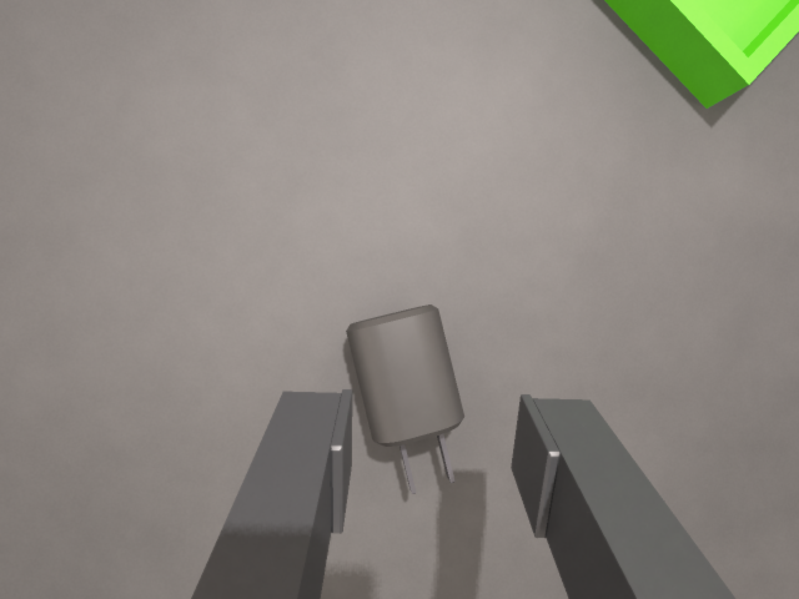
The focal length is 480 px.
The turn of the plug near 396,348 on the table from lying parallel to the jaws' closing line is 74°.
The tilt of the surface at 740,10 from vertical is 90°.
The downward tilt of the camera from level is 84°.
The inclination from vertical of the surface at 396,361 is 90°.
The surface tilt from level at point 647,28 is 90°.
